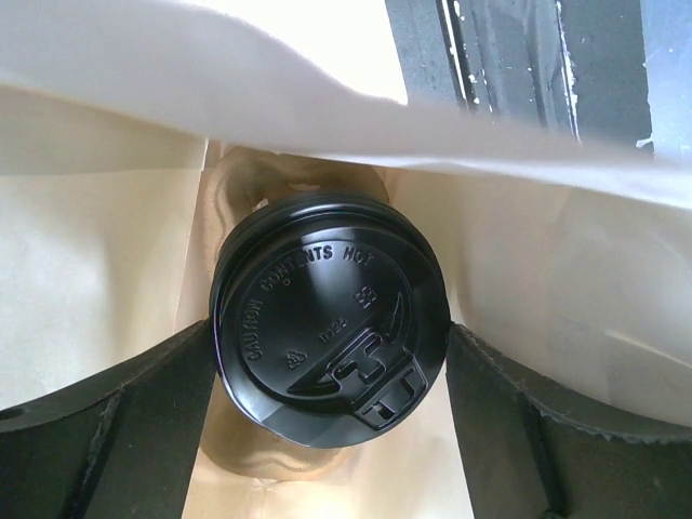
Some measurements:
(1) The spot at column 222, row 327 or the spot at column 30, row 60, which one's closer?
Solution: Of the spot at column 30, row 60 and the spot at column 222, row 327, the shallower in depth is the spot at column 222, row 327.
(2) Okay, how far behind the spot at column 63, row 429 does the spot at column 483, row 58 sit in centimeters?
Solution: Along the optical axis, the spot at column 483, row 58 is offset behind the spot at column 63, row 429 by 19.7 cm.
(3) More than 15 cm between the camera and the spot at column 513, row 61? (yes/no)
Solution: Yes.
(4) distance from camera to the spot at column 403, row 30 in centimeters?
Solution: The estimated depth of the spot at column 403, row 30 from the camera is 26.0 cm.
(5) distance the spot at column 146, row 68 and the spot at column 403, row 30
(Unit: centimeters)
Solution: The 3D distance between the spot at column 146, row 68 and the spot at column 403, row 30 comes to 15.8 cm.
(6) Along the viewing direction, how far away is the spot at column 146, row 68 in centimeters?
Solution: From the viewpoint of this photo, the spot at column 146, row 68 is 25.1 cm away.
